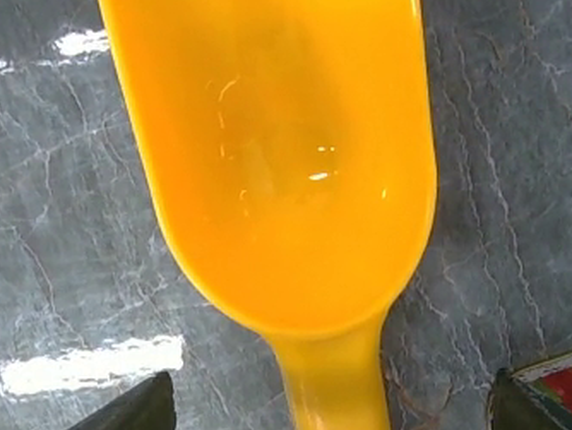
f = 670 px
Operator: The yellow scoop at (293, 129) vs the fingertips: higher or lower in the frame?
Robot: higher
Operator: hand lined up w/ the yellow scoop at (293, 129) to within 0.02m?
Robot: no
